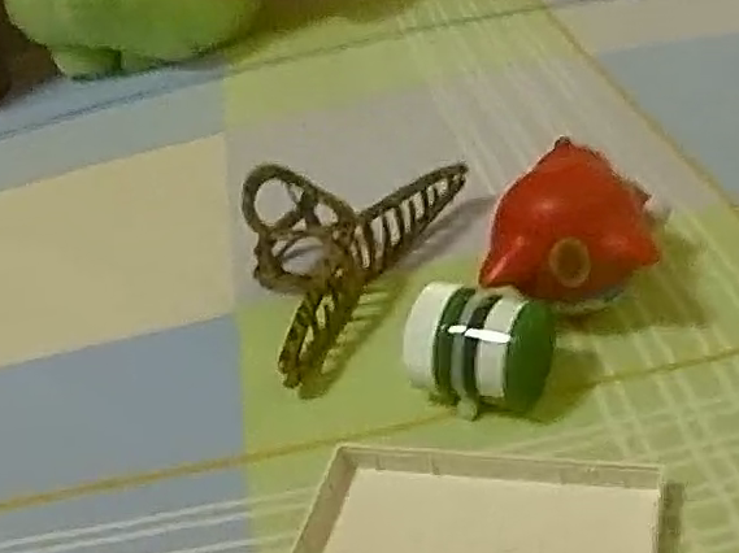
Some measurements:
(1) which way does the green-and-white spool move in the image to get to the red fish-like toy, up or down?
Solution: up
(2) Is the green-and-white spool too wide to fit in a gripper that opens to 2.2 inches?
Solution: nope
